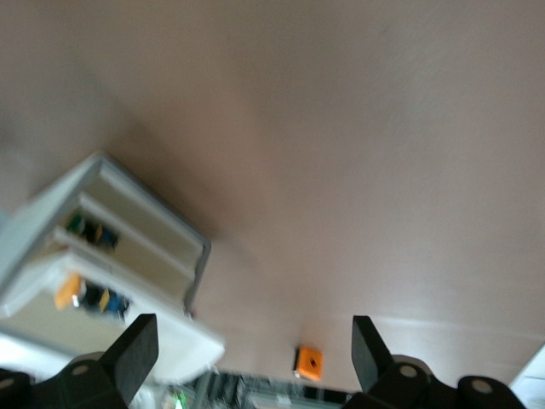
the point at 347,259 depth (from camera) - 0.638m
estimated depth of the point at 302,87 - 0.384m
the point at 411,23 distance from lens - 0.310m
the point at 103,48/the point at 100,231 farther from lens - the point at 100,231
